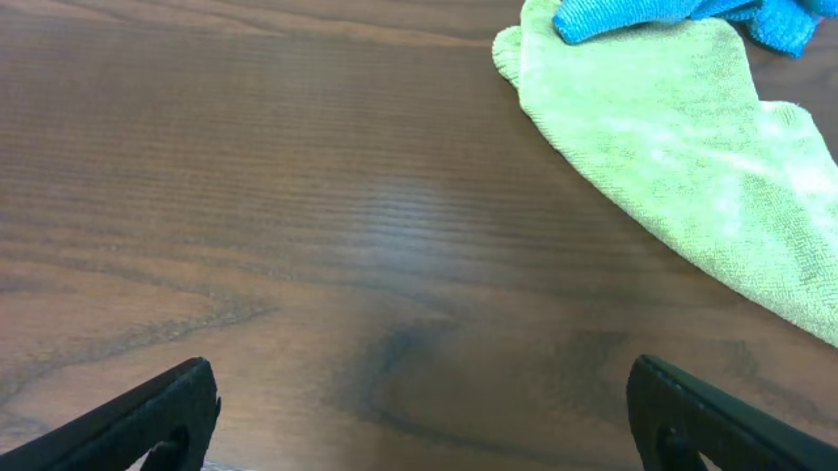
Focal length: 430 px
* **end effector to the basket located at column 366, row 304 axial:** Not in the image
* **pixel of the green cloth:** column 668, row 144
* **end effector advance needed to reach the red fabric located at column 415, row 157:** Not found
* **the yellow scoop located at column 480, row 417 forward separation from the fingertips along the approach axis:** Yellow scoop not visible
